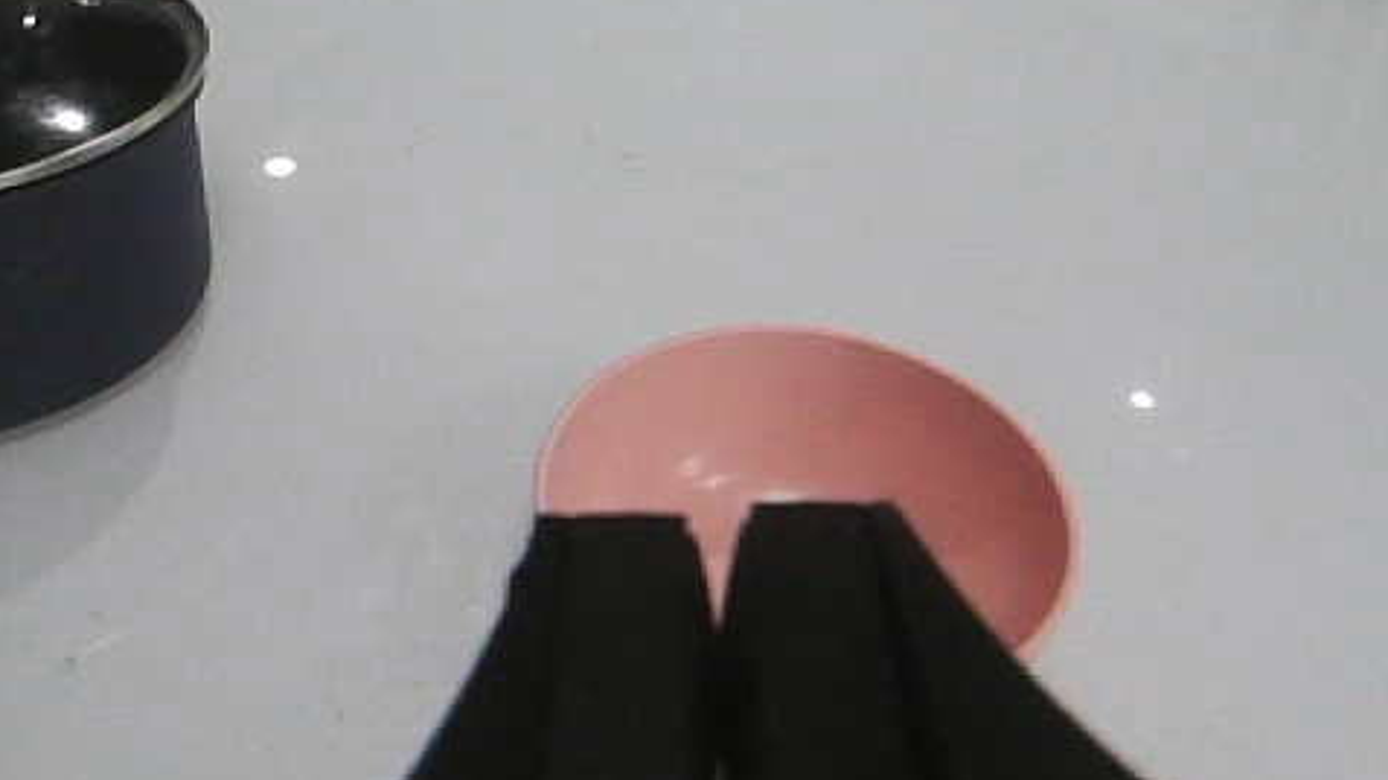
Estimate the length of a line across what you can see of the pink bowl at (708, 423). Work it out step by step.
Physical span ≈ 13.2 cm
Edges: (554, 428), (1073, 517)
Apparent span = √((1073 - 554)² + (517 - 428)²) = 527 px
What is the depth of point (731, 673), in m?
0.09
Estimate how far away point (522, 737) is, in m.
0.08
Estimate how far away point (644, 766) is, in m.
0.08
